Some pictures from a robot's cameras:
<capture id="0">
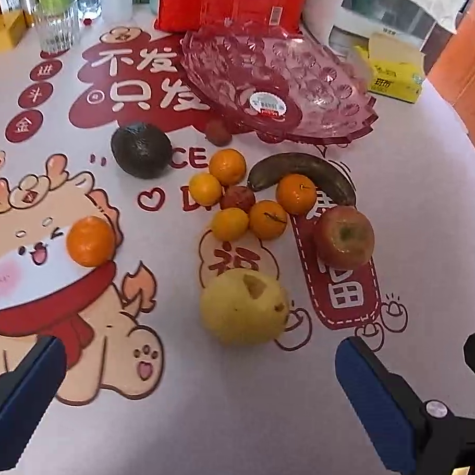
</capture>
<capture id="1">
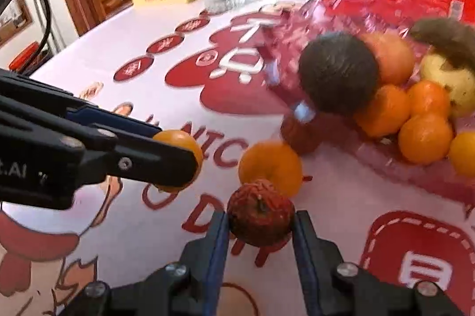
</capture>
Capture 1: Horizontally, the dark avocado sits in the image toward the right.
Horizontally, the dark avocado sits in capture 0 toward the left.
